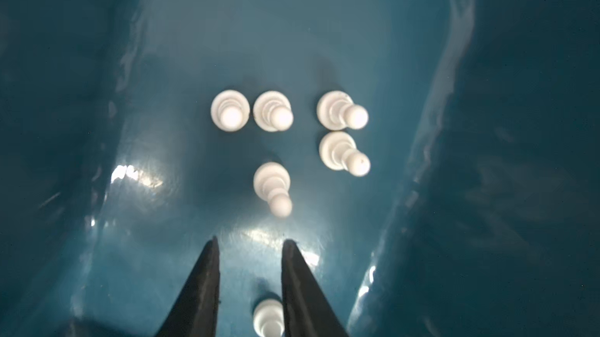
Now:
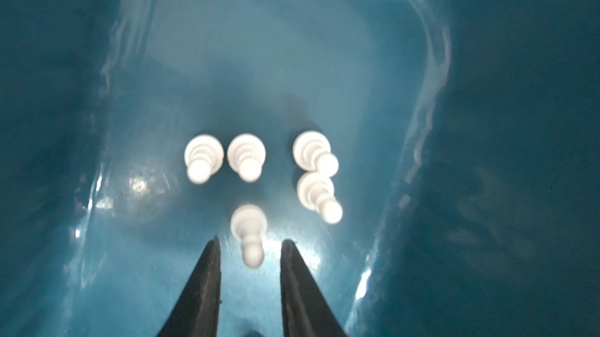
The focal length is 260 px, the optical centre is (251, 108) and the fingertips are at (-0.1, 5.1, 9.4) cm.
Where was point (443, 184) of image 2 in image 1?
[459, 155]
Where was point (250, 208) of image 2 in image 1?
[273, 165]
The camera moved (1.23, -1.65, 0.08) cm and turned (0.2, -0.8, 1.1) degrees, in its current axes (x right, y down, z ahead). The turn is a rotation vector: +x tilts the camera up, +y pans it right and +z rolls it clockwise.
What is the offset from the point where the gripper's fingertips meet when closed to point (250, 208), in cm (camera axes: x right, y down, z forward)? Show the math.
Match in image 1: (273, 165)
Lens distortion: small
With the camera's turn undone = (273, 165) rotated by (-0.2, 0.8, -1.1) degrees = (278, 166)
Disparity in y = 166 - 208 = -42 px
Pixels from centre = 166 - 108 = 58 px
Depth = (focal length * move down - pixels from centre * move ahead) / disparity = (260 * (-1.65) - 58 * 0.08) / (-42) = (-429 - 4.64) / (-42) = -433.64 / (-42) = 10.3 cm
Right of the camera: about -0.1 cm
Down from the camera: about 3.7 cm
Offset = (right, down, depth) - fingertips = (-0.1, 3.7, 10.3) - (-0.1, 5.1, 9.4) = (0.0, -1.4, 0.9) cm
Between the fingers? maybe
